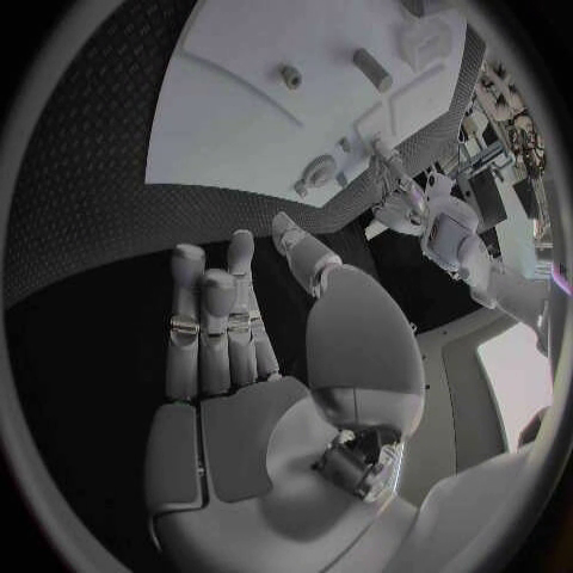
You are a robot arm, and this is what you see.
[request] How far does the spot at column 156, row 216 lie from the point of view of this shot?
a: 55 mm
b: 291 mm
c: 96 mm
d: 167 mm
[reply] d
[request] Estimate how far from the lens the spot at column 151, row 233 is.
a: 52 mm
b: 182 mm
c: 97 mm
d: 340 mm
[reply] b
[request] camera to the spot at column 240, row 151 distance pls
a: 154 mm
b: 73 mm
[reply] a
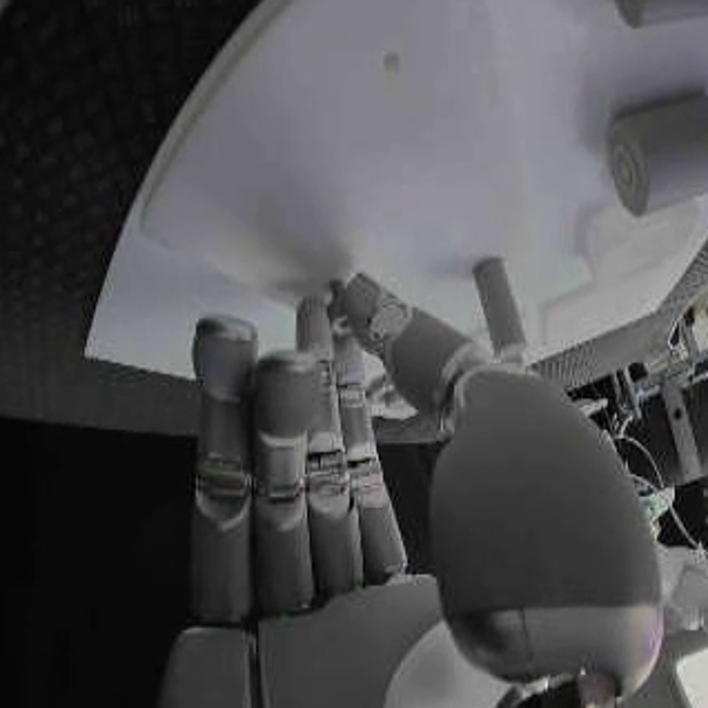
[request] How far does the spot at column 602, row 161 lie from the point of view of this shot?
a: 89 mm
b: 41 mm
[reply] a
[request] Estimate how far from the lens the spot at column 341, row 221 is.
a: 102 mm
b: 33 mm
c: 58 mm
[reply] a
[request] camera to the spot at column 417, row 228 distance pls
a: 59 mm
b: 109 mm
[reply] b
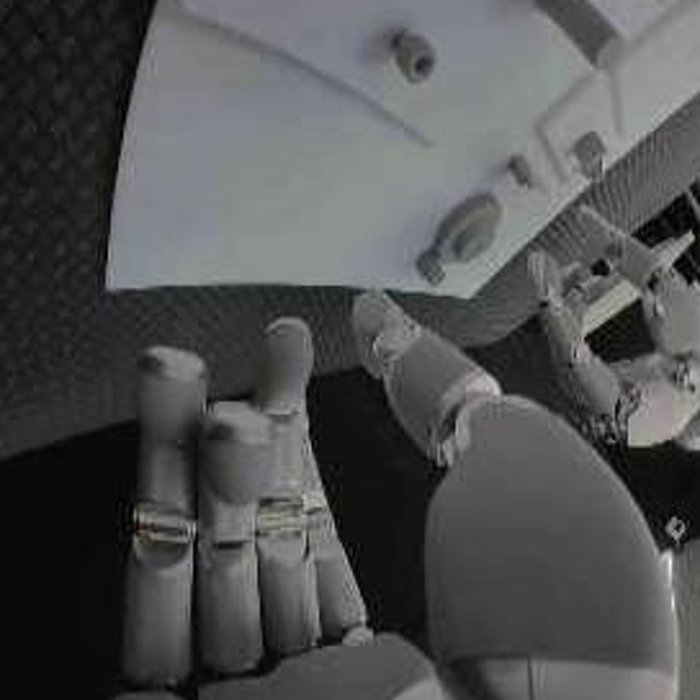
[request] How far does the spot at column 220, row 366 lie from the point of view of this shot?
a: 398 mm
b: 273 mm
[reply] b
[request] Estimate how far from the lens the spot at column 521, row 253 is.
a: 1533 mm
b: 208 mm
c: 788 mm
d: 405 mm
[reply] d
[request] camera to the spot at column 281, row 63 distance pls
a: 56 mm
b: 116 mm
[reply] b
